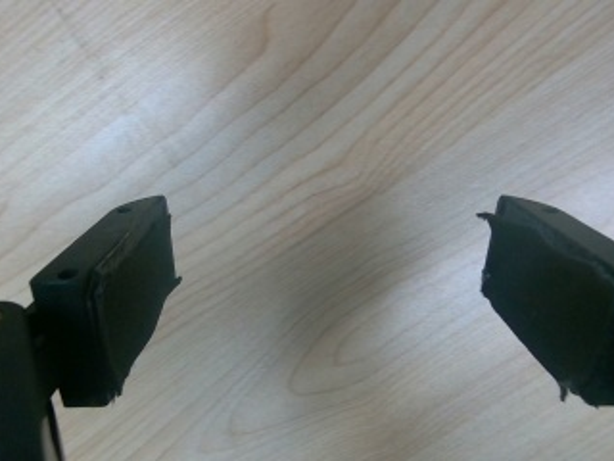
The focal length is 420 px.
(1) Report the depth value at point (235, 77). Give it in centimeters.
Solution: 17 cm.
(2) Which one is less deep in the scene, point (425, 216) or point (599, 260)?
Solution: Point (599, 260).
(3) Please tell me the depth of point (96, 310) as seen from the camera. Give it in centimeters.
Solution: 7 cm.
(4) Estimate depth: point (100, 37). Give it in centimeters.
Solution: 17 cm.
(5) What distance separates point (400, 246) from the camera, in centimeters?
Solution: 16 cm.
